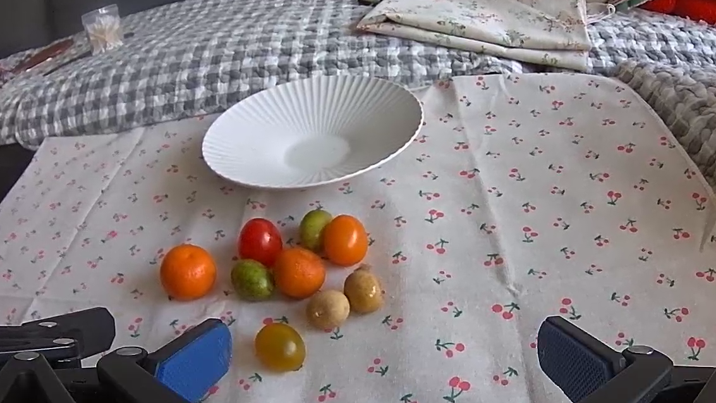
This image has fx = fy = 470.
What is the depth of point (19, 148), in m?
0.574
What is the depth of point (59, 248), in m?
0.388
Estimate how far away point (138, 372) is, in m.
0.078
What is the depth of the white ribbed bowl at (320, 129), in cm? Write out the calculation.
Actual size ≈ 21.3 cm
Edge pixels: (202, 150), (422, 113)
Apparent size = √((422 - 202)² + (150 - 113)²) = 223 px
Depth = focal length · actual size / apparent size = 470 · 21.3 / 223 = 44.9 cm
